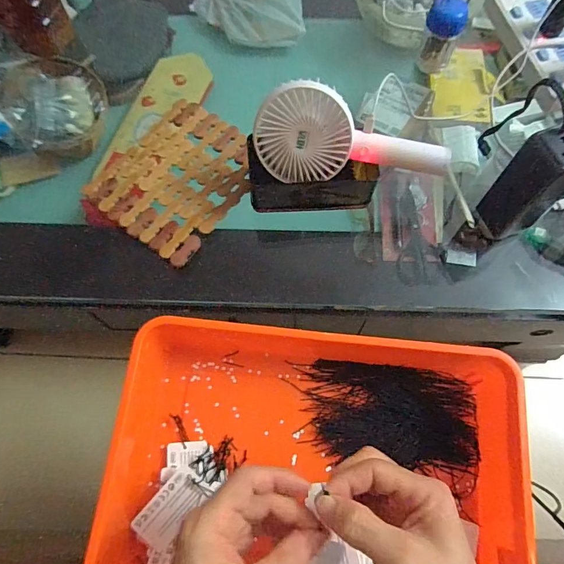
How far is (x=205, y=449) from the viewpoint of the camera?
0.36m

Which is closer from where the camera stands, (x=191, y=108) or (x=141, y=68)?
(x=191, y=108)

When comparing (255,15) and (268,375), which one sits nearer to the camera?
(268,375)

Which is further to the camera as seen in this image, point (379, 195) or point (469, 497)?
point (379, 195)

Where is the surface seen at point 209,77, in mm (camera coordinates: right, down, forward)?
(-141, -396, 831)

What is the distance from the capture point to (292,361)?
1.276 feet

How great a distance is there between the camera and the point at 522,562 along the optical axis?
276 mm

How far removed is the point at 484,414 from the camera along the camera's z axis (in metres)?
0.35

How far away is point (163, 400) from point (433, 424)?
248 mm

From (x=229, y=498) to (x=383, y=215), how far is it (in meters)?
0.56

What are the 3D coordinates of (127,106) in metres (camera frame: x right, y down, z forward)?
(-0.284, -0.321, 0.783)

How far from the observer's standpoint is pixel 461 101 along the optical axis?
0.81 m

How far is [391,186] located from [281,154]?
336 millimetres

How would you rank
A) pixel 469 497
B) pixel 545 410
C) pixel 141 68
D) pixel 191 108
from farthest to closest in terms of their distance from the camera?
pixel 545 410, pixel 141 68, pixel 191 108, pixel 469 497

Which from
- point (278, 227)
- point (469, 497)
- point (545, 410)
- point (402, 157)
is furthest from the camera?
point (545, 410)

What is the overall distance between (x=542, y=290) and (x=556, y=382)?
0.72 metres

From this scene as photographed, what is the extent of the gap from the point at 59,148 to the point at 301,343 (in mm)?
558

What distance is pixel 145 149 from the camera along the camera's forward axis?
21.48 inches

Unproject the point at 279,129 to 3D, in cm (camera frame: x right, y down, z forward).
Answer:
(-0.2, -15.5, 43.2)

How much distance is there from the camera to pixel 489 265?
67.0 centimetres

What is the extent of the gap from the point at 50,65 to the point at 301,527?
0.81 meters

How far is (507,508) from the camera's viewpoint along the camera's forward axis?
29.9 centimetres

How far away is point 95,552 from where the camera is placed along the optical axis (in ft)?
0.91
